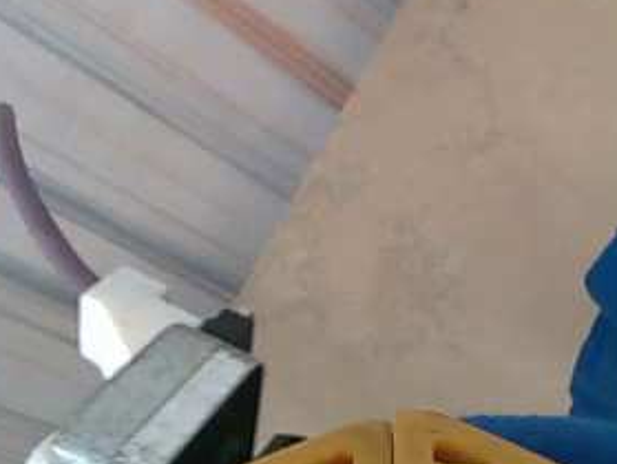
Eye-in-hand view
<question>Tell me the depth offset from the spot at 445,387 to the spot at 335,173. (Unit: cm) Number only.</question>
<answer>20.4</answer>
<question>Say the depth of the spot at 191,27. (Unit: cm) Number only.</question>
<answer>79.3</answer>
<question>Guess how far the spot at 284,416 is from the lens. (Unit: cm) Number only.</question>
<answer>68.1</answer>
